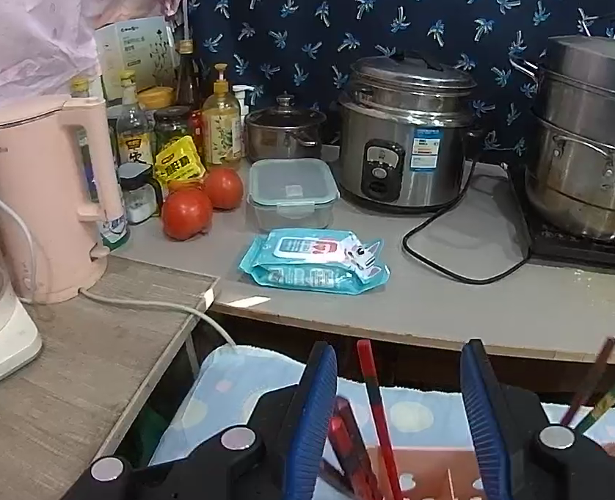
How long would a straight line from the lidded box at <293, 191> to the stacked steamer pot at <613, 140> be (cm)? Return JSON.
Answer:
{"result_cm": 51.2}
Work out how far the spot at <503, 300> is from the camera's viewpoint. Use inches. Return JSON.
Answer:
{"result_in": 23.2}
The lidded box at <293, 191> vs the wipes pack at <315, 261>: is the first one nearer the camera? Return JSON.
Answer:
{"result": false}
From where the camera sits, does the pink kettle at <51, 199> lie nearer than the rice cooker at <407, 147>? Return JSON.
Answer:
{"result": true}
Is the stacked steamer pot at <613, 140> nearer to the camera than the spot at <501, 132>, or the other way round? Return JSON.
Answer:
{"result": "stacked steamer pot at <613, 140>"}
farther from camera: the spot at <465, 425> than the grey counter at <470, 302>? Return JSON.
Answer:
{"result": false}
